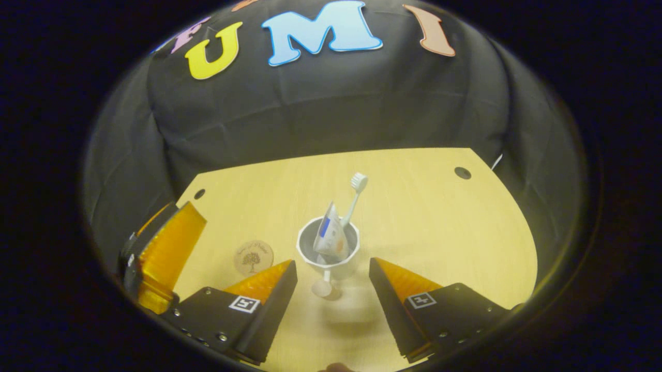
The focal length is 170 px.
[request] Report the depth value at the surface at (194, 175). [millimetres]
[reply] 724 millimetres.
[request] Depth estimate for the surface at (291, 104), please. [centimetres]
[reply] 47.0 centimetres.
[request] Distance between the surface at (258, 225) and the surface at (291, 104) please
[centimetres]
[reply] 43.4 centimetres.
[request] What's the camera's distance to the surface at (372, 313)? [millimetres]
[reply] 175 millimetres.
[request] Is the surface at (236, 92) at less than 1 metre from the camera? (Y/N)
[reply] Y.
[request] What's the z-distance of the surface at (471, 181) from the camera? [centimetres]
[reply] 32.2 centimetres.
